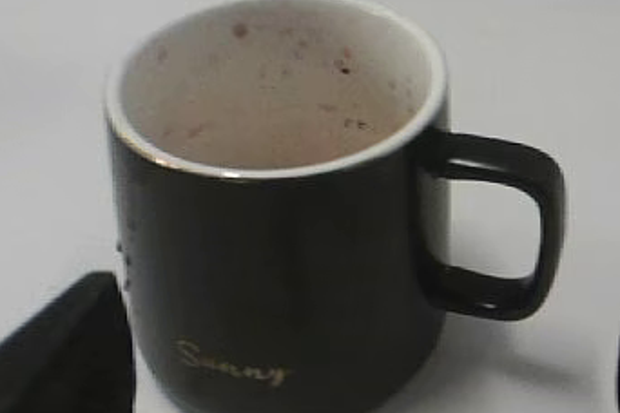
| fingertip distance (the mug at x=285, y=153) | 15.1 centimetres |
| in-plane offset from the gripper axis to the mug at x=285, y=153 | left: 2.7 centimetres, down: 3.6 centimetres |
